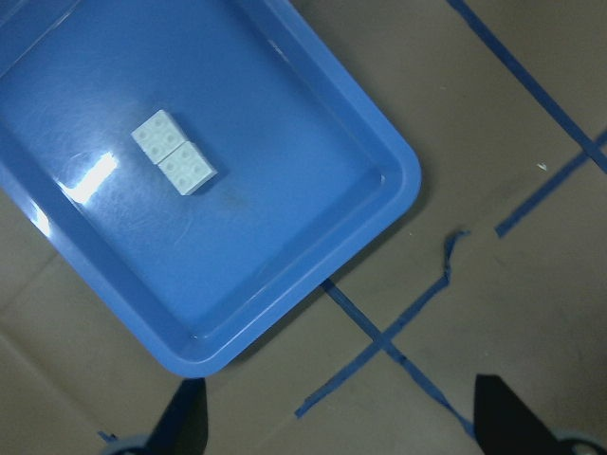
how far is it the spot at pixel 38,108 to the spot at pixel 365,133
(A) 623 mm
(B) 188 mm
(C) 281 mm
(D) 418 mm
C
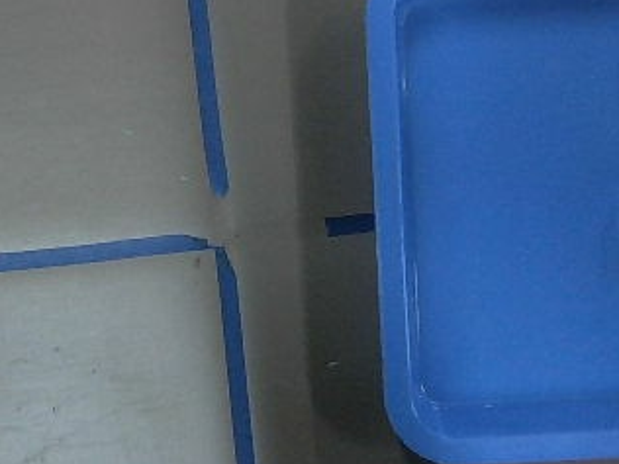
how far is it the spot at pixel 288,284 to the spot at pixel 173,212
(A) 74 mm
(B) 160 mm
A
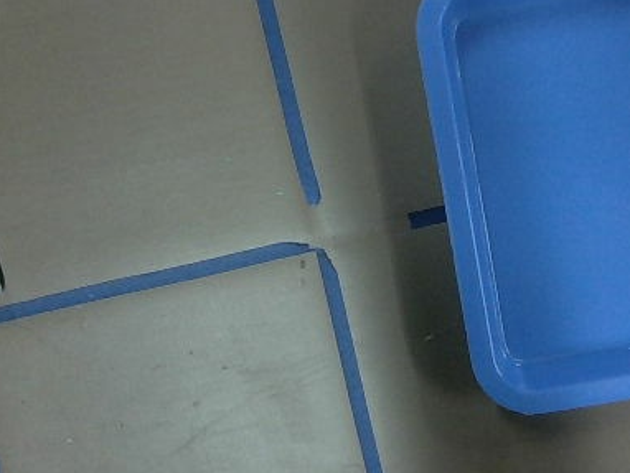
how far is it the spot at pixel 386,422 to the spot at pixel 513,233
(A) 354 mm
(B) 146 mm
(C) 227 mm
(D) 553 mm
B
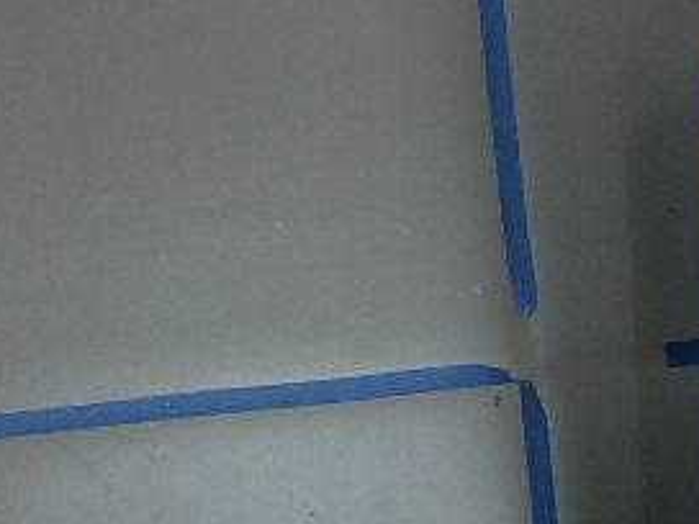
how far is it the spot at pixel 242,335 to the spot at pixel 206,50
(A) 57 mm
(B) 119 mm
(C) 27 mm
B
